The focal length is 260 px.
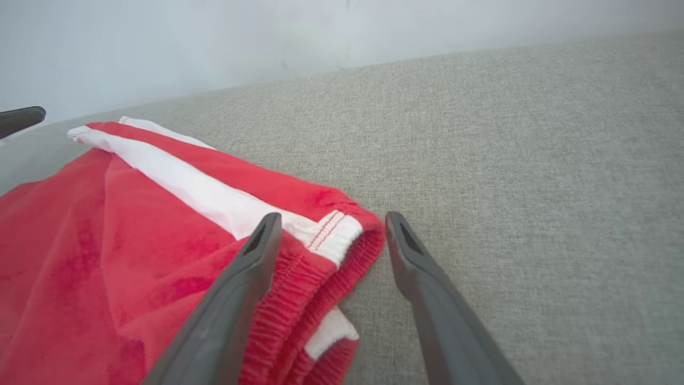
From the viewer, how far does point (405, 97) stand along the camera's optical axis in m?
0.18

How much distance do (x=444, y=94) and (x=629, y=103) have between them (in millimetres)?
102

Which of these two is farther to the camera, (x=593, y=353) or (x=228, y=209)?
(x=228, y=209)

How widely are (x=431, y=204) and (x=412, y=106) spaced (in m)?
0.08

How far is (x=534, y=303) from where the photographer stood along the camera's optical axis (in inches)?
3.82

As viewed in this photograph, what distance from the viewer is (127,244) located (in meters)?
0.14

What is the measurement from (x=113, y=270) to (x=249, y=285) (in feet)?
0.34

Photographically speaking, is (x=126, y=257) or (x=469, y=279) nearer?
(x=469, y=279)

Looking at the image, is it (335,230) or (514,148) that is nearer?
(335,230)

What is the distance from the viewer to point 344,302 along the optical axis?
0.11m

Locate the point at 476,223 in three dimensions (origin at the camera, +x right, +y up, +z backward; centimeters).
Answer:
(6.2, -1.5, -11.9)

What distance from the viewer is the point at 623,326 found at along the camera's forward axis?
8.6 cm

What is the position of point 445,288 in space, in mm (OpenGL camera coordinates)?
(28, -26, -69)

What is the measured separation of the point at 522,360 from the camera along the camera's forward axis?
8.9 centimetres

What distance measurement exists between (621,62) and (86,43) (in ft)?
2.19

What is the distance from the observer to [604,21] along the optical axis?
0.29 metres

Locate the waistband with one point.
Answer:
(300, 289)

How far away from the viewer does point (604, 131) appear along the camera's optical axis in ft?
0.43
